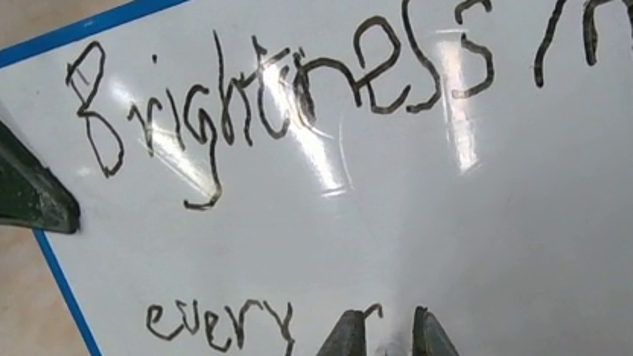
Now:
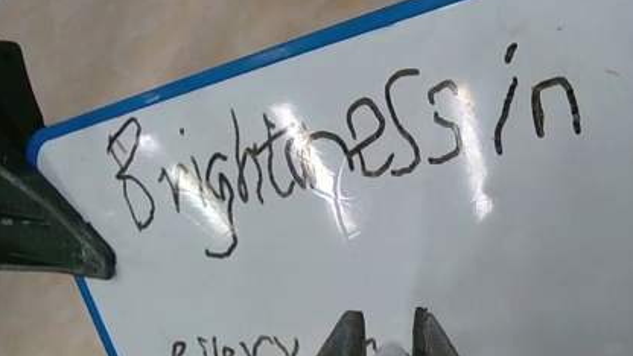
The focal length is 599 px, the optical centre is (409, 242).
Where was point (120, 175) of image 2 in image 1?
[83, 112]
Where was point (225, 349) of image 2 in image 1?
[208, 314]
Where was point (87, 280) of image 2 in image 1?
[47, 235]
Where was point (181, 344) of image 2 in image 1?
[157, 308]
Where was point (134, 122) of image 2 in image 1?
[97, 47]
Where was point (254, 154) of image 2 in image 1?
[242, 86]
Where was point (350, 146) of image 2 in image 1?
[358, 76]
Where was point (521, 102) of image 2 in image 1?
[569, 22]
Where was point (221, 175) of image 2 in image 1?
[202, 112]
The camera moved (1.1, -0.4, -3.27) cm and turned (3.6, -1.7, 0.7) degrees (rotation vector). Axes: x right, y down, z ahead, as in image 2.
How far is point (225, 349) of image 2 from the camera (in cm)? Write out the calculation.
In image 1: (208, 314)
Lens distortion: small
With the camera's turn undone = (208, 314) rotated by (-3.6, 1.7, -0.7) degrees = (227, 354)
Disparity in y = 354 - 349 = 5 px, too small to triangulate
Depth ~ 27.2 cm
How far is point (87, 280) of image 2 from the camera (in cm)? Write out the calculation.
In image 1: (47, 235)
Lens distortion: small
With the camera's turn undone = (47, 235) rotated by (-3.6, 1.7, -0.7) degrees = (71, 277)
Disparity in x = 71 - 87 = -16 px
Pixels from centre = 71 - 409 = -338 px
Depth = (focal length * move right - pixels from centre * move ahead) / disparity = (599 * 1.1 - (-338) * (-3.27)) / (-16) = (658.9 - 1105.26) / (-16) = -446.36 / (-16) = 27.9 cm
